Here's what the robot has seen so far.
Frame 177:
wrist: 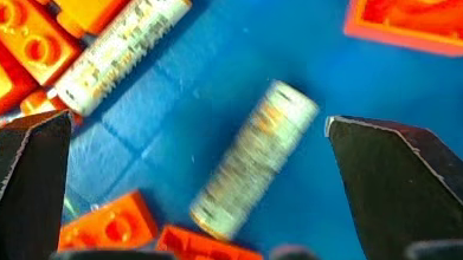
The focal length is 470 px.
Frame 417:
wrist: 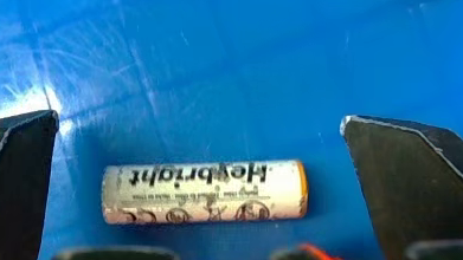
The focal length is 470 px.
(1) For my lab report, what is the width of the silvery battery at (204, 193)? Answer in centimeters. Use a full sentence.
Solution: Side to side, the width of the silvery battery at (204, 193) is about 1.3 cm.
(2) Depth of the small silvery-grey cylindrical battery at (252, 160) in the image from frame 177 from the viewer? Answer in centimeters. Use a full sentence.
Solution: The estimated depth of the small silvery-grey cylindrical battery at (252, 160) in the image from frame 177 from the camera is 13.2 cm.
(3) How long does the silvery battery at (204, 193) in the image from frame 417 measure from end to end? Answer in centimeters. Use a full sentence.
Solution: Based on the photo, the length of the silvery battery at (204, 193) in the image from frame 417 is estimated at 4.6 cm.
